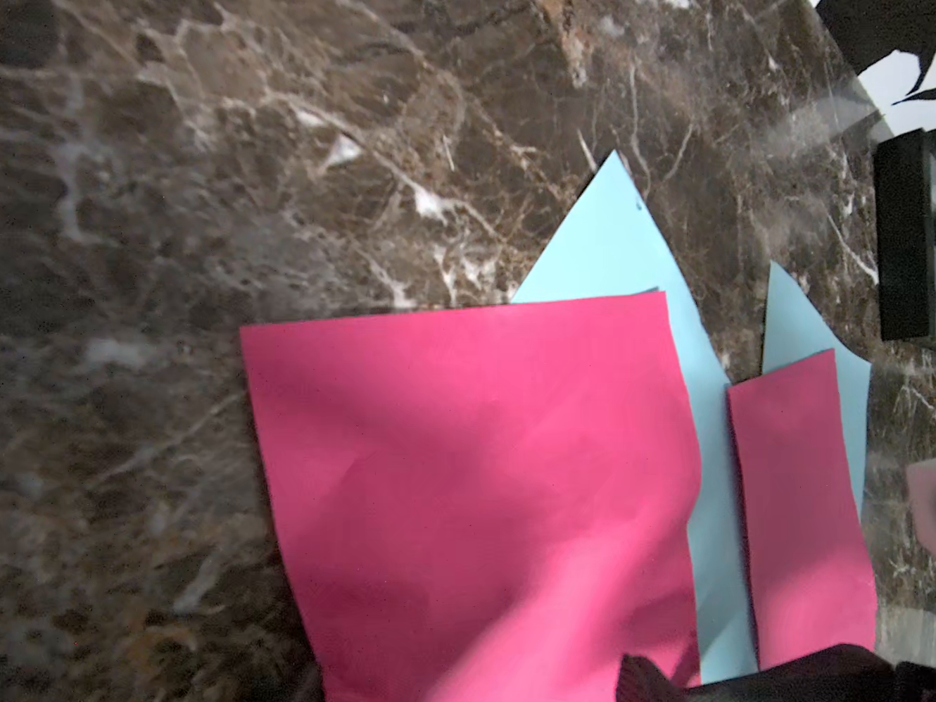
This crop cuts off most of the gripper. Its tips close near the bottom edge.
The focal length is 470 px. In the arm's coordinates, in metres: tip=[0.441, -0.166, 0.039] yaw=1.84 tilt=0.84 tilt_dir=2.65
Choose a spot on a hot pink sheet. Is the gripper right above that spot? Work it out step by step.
Hot pink sheet: at (480, 447)
Spot straight below the gripper: (418, 649)
Error right in the picture ≈ 0.018 m
Error up in the picture ≈ 0.044 m
Picture right, in the arm's axes = (cos(yaw), sin(yaw)) = (cos(1.84), sin(1.84)) = (-0.266, 0.964)
Picture up, in the arm's axes = (-sin(yaw), cos(yaw)) = (-0.964, -0.266)
Move = error right × picture right + error up × picture up = 0.018 × (-0.266, 0.964) + 0.044 × (-0.964, -0.266) = (-0.047, 0.006) m
Target = tip + move = (0.441, -0.166) + (-0.047, 0.006) = (0.394, -0.160) m
Distance to move = √((-0.047)² + 0.006²) = 0.047 m
Lined up (within 0.02 m)? 0.047 ≥ 0.02, so no
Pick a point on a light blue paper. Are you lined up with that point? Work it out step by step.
Light blue paper: at (799, 336)
Spot straight below the gripper: (418, 649)
Error right in the picture ≈ 0.238 m
Error up in the picture ≈ 0.102 m
Picture right, in the arm's axes = (cos(yaw), sin(yaw)) = (cos(1.84), sin(1.84)) = (-0.266, 0.964)
Picture up, in the arm's axes = (-sin(yaw), cos(yaw)) = (-0.964, -0.266)
Move = error right × picture right + error up × picture up = 0.238 × (-0.266, 0.964) + 0.102 × (-0.964, -0.266) = (-0.162, 0.202) m
Target = tip + move = (0.441, -0.166) + (-0.162, 0.202) = (0.279, 0.036) m
Distance to move = √((-0.162)² + 0.202²) = 0.259 m
Lined up (within 0.02 m)? 0.259 ≥ 0.02, so no
